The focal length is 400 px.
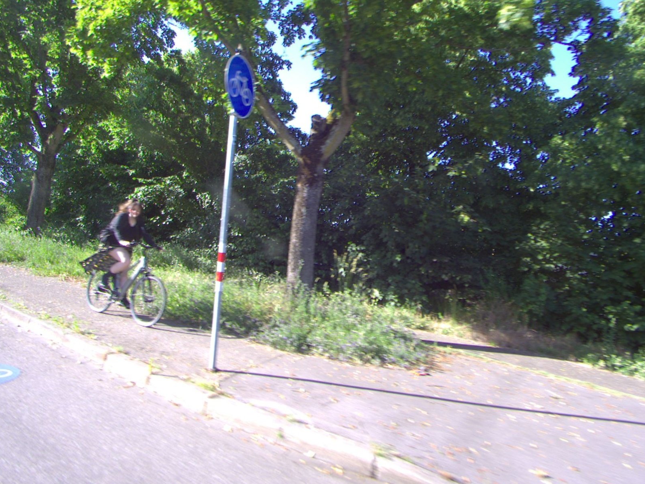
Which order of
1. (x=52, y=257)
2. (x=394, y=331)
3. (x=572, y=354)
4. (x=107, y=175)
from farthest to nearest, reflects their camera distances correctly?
(x=107, y=175), (x=52, y=257), (x=572, y=354), (x=394, y=331)

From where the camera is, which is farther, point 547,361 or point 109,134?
point 109,134

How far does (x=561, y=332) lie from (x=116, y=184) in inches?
699

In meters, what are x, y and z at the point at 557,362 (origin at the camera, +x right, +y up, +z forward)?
(3.97, -1.96, 6.70)

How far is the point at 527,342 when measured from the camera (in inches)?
300

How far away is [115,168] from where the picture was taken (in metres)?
17.3

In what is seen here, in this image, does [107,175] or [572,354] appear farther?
[107,175]

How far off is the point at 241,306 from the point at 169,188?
1119cm

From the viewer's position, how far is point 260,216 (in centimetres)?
1164

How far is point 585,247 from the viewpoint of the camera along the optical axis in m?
8.85

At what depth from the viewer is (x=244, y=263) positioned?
38.8 ft

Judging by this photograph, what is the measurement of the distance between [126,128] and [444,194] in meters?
13.5

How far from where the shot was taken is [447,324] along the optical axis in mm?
8409

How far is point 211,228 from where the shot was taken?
13.2m

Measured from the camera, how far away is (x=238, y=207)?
14924mm

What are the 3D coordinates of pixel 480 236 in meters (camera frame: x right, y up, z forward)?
(4.39, 0.13, 11.08)

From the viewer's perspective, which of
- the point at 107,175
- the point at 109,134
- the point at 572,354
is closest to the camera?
the point at 572,354

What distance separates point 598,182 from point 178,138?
12777 millimetres

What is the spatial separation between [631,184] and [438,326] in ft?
15.0

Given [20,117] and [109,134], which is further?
[109,134]

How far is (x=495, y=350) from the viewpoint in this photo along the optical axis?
7151 mm

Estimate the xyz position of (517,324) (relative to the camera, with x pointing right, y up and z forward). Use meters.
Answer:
(4.21, -1.71, 8.59)

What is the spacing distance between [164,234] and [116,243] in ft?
45.1
